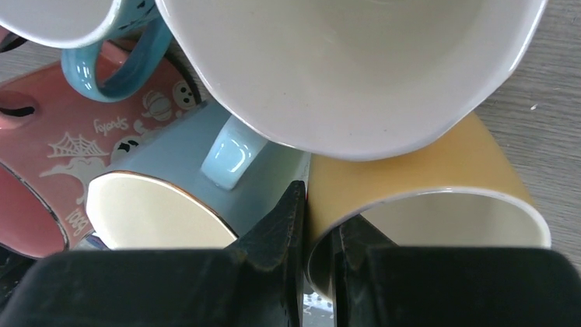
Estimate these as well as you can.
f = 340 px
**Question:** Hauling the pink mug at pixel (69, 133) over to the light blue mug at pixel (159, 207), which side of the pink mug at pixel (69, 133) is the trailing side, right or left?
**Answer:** Left.

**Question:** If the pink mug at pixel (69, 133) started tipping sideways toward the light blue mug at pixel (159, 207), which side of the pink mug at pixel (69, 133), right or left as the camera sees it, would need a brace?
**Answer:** Right.

